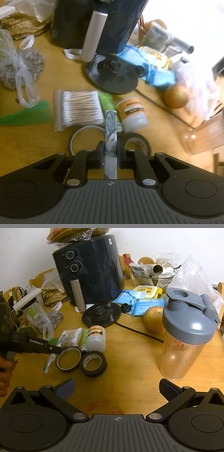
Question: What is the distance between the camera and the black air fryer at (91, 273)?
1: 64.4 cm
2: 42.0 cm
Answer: 2: 42.0 cm

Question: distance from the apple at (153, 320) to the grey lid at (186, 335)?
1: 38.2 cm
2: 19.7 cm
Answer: 2: 19.7 cm

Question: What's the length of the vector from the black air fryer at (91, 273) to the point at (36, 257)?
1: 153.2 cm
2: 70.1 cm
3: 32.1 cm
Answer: 2: 70.1 cm

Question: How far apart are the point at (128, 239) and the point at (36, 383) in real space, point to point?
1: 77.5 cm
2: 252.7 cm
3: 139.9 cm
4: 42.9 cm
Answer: 1: 77.5 cm

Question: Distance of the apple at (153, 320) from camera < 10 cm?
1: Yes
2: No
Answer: 2: No

